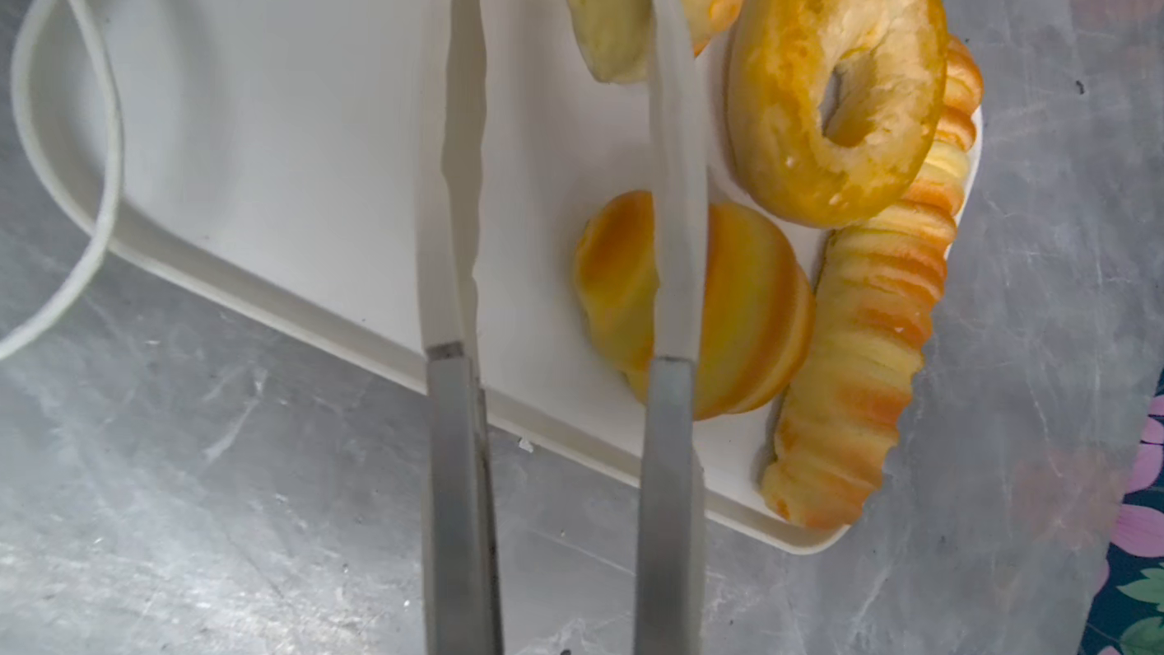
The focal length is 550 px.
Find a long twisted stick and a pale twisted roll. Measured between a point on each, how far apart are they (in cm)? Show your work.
Long twisted stick: pixel (856, 358), depth ≈ 21.6 cm
Pale twisted roll: pixel (598, 16), depth ≈ 12.5 cm
Offset across the image ≈ 12.6 cm
Depth offset = 21.6 − 12.5 = 9.1 cm
Distance = √(offset across the image² + depth offset²) = √(12.6² + 9.1²) = 15.5 cm
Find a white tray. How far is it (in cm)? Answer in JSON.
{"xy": [292, 128], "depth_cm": 14.9}
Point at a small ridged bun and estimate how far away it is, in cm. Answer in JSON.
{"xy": [737, 315], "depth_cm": 16.2}
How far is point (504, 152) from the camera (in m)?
0.175
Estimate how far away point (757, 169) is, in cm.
19.1
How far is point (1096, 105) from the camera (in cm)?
33.0
